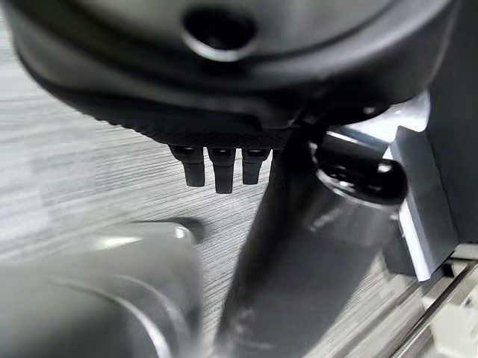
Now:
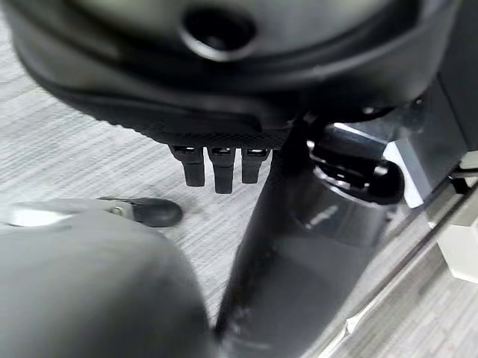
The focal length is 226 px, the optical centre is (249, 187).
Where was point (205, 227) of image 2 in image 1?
hidden
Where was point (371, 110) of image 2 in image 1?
on the gripper
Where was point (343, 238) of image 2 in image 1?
on the gripper
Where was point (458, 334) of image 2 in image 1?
out of view
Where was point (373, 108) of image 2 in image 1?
on the gripper
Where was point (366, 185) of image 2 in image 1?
on the gripper
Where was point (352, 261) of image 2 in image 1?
on the gripper
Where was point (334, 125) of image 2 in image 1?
moved
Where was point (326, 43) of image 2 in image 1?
on the gripper
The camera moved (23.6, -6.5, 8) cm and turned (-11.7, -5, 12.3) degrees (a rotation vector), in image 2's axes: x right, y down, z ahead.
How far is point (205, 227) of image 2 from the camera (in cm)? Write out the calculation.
Match in image 1: hidden, so can't triangulate
Estimated depth ≈ 61.8 cm
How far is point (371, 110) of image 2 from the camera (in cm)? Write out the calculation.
Match in image 1: it moves with the camera, so can't triangulate
Estimated depth ≈ 6.1 cm
